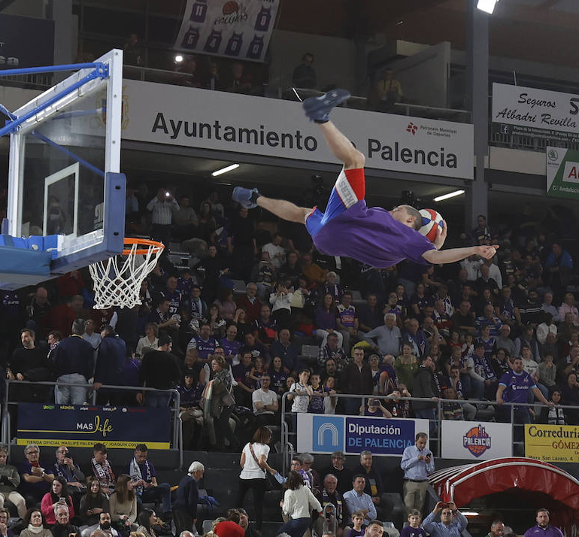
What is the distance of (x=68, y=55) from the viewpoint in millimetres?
24652

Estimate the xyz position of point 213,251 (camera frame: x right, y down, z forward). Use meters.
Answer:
(-1.47, -0.32, 24.52)

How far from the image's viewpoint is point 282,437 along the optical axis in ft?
67.9

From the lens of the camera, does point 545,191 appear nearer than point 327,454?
No

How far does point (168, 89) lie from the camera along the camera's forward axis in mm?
25474

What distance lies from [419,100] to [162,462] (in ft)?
43.6

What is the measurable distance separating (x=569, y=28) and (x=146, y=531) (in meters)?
20.8

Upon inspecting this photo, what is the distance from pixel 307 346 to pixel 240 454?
3538 millimetres

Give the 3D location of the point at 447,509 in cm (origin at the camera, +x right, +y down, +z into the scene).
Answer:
(239, 364, 1892)

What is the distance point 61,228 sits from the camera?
36.6 feet

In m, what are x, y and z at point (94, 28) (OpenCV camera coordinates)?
(-4.62, -5.66, 30.30)

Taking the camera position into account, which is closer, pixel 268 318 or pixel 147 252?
pixel 147 252

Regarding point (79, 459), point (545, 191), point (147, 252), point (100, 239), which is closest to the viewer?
point (100, 239)

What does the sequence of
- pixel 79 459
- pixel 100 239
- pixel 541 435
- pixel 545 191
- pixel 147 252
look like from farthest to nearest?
1. pixel 545 191
2. pixel 541 435
3. pixel 79 459
4. pixel 147 252
5. pixel 100 239

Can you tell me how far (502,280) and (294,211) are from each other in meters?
19.0

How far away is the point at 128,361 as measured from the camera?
2089 centimetres

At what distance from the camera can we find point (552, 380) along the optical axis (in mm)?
24735

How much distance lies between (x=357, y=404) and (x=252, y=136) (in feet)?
21.3

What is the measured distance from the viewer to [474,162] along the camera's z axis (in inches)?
1120

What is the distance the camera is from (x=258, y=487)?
19.6 metres

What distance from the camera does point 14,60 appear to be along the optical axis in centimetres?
2384

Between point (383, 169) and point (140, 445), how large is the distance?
34.5ft

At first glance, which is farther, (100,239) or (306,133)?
(306,133)
